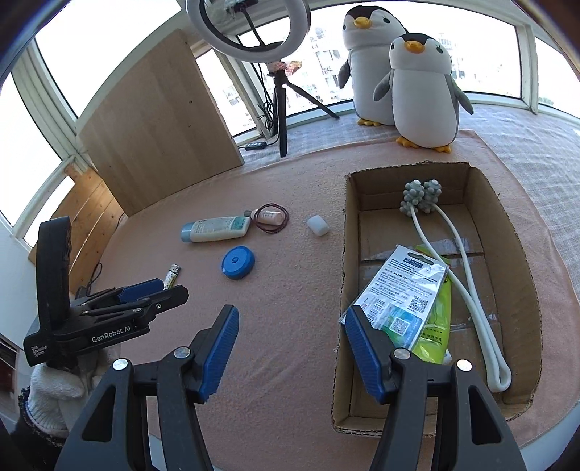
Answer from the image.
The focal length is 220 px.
Question: what is distance of the spot at pixel [171, 160] to the camera
Reply in plain English.
Answer: The z-distance from the camera to the spot at pixel [171, 160] is 0.519 m.

Question: Which one's nearer, the spot at pixel [269, 340] or the spot at pixel [407, 288]? Reply in plain English.
Answer: Comparing how far the spot at pixel [269, 340] and the spot at pixel [407, 288] are from the camera, the nearer is the spot at pixel [407, 288].

Question: What's the distance to the spot at pixel [398, 215] from the camera position? Reply in plain English.
Answer: The camera's distance to the spot at pixel [398, 215] comes out to 0.259 m.

Question: Looking at this photo, what's the depth of the spot at pixel [322, 121]? Reply in plain English.
Answer: Along the camera's viewing axis, the spot at pixel [322, 121] is 0.512 m out.

Question: how far away is the spot at pixel [259, 166] from the camera in this shot
Reply in plain English.
Answer: The camera is separated from the spot at pixel [259, 166] by 0.475 m.

Question: Could you estimate how far the spot at pixel [301, 116] is from the camera? Reply in plain English.
Answer: In camera coordinates, the spot at pixel [301, 116] has a depth of 0.540 m.

